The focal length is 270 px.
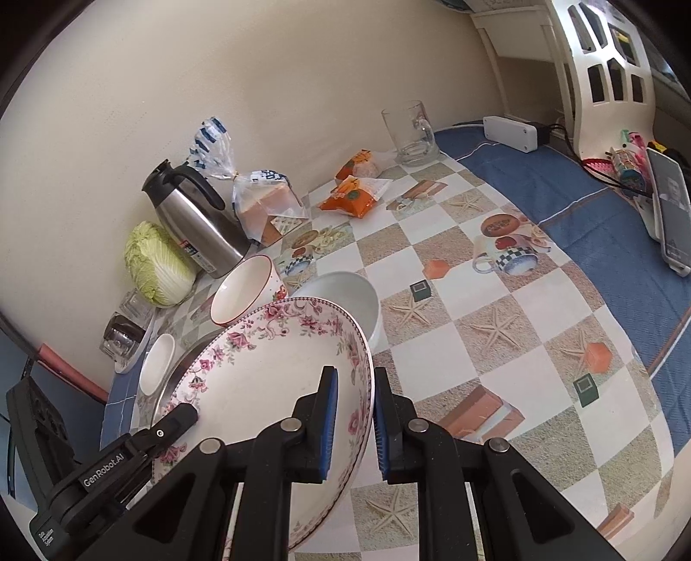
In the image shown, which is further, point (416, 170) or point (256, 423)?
point (416, 170)

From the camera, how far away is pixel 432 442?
68 mm

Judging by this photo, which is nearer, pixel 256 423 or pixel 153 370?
pixel 256 423

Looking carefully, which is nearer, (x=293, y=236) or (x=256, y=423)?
(x=256, y=423)

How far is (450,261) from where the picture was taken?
27.9 centimetres

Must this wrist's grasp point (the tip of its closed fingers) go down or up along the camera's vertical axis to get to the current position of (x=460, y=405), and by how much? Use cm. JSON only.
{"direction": "down", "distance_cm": 4.6}

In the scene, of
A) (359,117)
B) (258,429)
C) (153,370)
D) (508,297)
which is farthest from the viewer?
(359,117)

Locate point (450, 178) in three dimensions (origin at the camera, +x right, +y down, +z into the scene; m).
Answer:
(0.160, -0.202, 0.368)

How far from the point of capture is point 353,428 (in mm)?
120

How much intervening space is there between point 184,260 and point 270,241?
0.778ft

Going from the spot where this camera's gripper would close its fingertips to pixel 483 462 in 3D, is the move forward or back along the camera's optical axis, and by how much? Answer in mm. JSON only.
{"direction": "back", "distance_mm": 67}

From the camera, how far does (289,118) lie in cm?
44.1

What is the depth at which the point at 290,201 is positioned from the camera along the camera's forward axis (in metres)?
0.441

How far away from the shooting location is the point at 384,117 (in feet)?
1.293

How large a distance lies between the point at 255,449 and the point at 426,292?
23.8 centimetres

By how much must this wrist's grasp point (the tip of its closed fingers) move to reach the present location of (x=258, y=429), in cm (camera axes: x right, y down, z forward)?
(-6.5, 5.1, 3.5)

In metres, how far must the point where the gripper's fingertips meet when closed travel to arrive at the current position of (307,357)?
0.058

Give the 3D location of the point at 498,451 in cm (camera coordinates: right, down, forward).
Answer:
(4.4, 4.3, 6.0)

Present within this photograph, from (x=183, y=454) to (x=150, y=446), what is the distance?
0.037 metres

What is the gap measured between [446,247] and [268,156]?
0.437m

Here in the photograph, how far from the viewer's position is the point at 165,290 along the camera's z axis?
0.494 metres

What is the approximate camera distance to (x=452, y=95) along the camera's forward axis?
0.427 metres

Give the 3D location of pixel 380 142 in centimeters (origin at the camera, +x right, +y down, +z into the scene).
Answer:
(6.7, -36.2, 51.0)

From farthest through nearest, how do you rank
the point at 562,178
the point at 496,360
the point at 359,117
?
the point at 359,117 → the point at 562,178 → the point at 496,360

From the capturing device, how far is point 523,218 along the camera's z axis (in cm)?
26.3

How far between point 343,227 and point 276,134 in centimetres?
28.3

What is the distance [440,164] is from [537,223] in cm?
22.7
